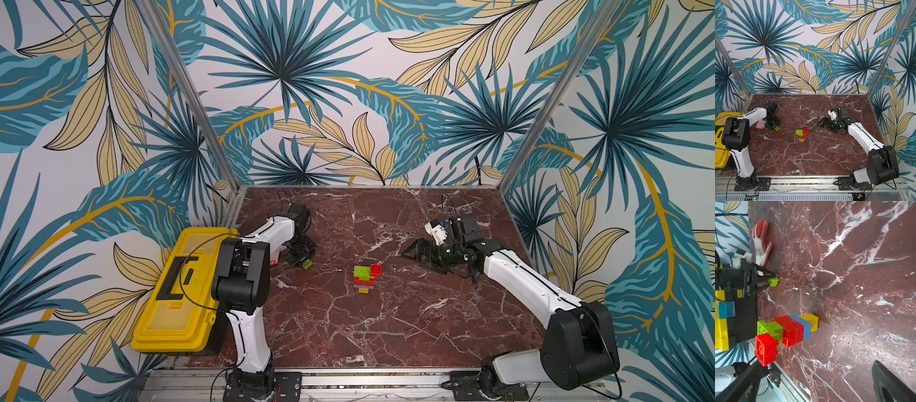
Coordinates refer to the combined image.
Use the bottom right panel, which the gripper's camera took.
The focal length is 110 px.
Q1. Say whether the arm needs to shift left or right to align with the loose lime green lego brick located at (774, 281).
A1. left

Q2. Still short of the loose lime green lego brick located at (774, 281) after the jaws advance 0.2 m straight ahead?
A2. yes

